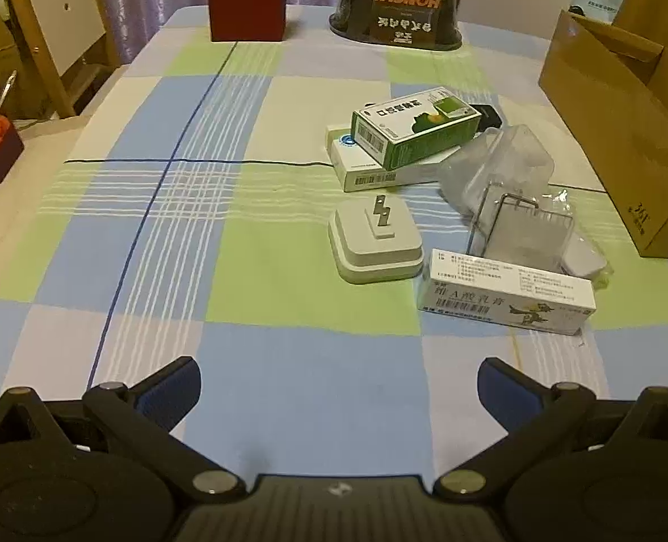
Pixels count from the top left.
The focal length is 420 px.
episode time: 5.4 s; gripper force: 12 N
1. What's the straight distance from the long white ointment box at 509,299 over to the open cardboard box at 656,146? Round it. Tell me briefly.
Somewhere around 24 cm.
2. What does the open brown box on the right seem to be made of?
It seems to be made of cardboard.
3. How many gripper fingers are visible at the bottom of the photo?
Two gripper fingers are visible.
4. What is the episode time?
The episode time is 5.4 s.
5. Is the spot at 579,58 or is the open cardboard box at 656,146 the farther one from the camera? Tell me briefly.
The spot at 579,58 is further away.
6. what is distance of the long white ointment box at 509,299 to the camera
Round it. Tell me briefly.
Around 26 cm.
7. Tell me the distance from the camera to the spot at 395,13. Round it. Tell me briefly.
Depth: 52 cm.
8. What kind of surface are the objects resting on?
They are resting on a table covered with a checked cloth.
